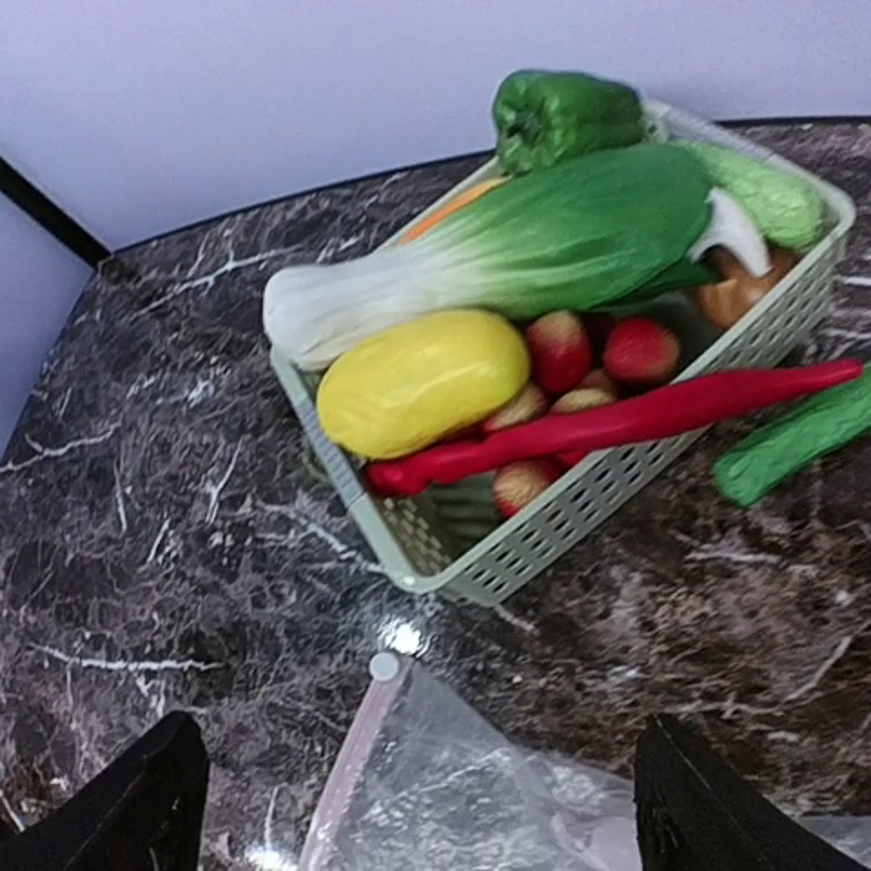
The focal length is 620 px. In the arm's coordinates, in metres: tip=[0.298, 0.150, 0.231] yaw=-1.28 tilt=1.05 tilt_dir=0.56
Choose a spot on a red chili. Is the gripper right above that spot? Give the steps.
Red chili: pixel (683, 407)
Going straight down, the gripper lands at: (617, 755)
Offset right in the image ≈ 0.058 m
Offset up in the image ≈ 0.123 m
Image right, in the arm's axes = (cos(yaw), sin(yaw)) = (cos(-1.28), sin(-1.28)) = (0.287, -0.958)
Image up, in the arm's axes = (-sin(yaw), cos(yaw)) = (0.958, 0.287)
Move = offset right · image right + offset up · image up = 0.058 · (0.287, -0.958) + 0.123 · (0.958, 0.287) = (0.134, -0.020) m
Target = tip + move = (0.298, 0.150) + (0.134, -0.020) = (0.432, 0.130) m
Distance to move = √(0.134² + (-0.020)²) = 0.135 m
Lined up (within 0.02 m)? 0.135 ≥ 0.02, so no
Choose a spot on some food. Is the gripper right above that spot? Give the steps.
Food: pixel (425, 380)
Going straight down, the gripper lands at: (617, 755)
Offset right in the image ≈ -0.046 m
Offset up in the image ≈ 0.157 m
Image right, in the arm's axes = (cos(yaw), sin(yaw)) = (cos(-1.28), sin(-1.28)) = (0.287, -0.958)
Image up, in the arm's axes = (-sin(yaw), cos(yaw)) = (0.958, 0.287)
Move = offset right · image right + offset up · image up = -0.046 · (0.287, -0.958) + 0.157 · (0.958, 0.287) = (0.137, 0.089) m
Target = tip + move = (0.298, 0.150) + (0.137, 0.089) = (0.435, 0.239) m
Distance to move = √(0.137² + 0.089²) = 0.163 m
Lined up (within 0.02 m)? 0.163 ≥ 0.02, so no
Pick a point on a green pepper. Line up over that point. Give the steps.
Green pepper: pixel (550, 117)
Going straight down, the gripper lands at: (617, 755)
Offset right in the image ≈ 0.038 m (measured in the arm's xy plane; from this camera angle, the point appears left of the landing spot)
Offset up in the image ≈ 0.308 m
Image right, in the arm's axes = (cos(yaw), sin(yaw)) = (cos(-1.28), sin(-1.28)) = (0.287, -0.958)
Image up, in the arm's axes = (-sin(yaw), cos(yaw)) = (0.958, 0.287)
Move = offset right · image right + offset up · image up = 0.038 · (0.287, -0.958) + 0.308 · (0.958, 0.287) = (0.306, 0.052) m
Target = tip + move = (0.298, 0.150) + (0.306, 0.052) = (0.604, 0.202) m
Distance to move = √(0.306² + 0.052²) = 0.310 m
Lined up already (within 0.02 m)? 0.310 ≥ 0.02, so no
